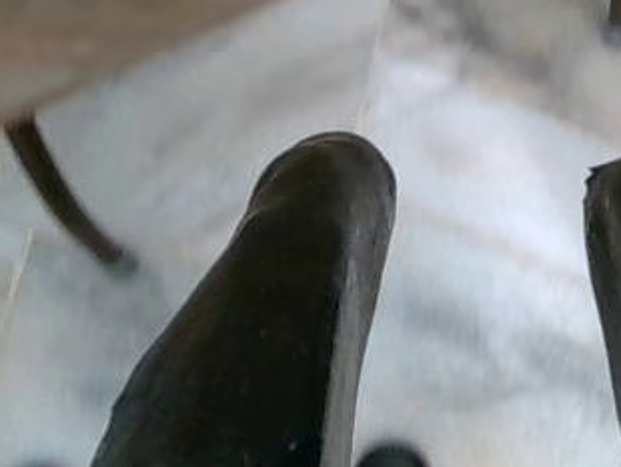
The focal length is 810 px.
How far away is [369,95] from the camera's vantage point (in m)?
0.706

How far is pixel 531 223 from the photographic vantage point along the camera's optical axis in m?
0.678

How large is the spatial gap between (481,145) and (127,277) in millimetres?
324

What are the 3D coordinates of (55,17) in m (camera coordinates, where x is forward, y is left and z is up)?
(0.388, 0.119, 0.102)

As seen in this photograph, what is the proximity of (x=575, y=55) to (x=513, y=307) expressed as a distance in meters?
0.229

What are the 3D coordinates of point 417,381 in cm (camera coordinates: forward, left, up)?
(68.2, -9.0, -12.2)

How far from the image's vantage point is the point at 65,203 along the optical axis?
0.613 m

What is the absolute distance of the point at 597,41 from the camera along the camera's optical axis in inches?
26.78

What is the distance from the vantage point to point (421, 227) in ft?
2.268

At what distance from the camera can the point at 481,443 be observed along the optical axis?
2.202 feet

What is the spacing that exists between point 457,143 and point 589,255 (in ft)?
1.979

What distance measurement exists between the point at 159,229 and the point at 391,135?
0.709 ft

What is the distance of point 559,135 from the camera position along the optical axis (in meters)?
0.680

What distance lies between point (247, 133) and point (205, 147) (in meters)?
0.039

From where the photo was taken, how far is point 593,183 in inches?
3.84

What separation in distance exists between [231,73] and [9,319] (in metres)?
0.280

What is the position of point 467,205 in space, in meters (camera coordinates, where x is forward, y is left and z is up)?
(0.687, -0.136, 0.024)

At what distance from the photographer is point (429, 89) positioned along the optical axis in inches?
27.50
